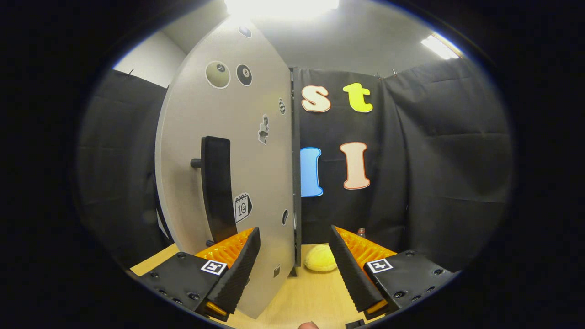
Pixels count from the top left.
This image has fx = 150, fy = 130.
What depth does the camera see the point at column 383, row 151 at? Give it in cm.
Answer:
84.0 cm.
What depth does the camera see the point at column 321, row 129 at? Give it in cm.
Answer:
87.3 cm.
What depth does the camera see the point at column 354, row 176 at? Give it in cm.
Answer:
85.0 cm.
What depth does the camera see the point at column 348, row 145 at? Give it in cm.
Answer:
86.4 cm.
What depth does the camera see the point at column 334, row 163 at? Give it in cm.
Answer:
85.9 cm.
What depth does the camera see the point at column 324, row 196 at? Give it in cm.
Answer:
85.4 cm.
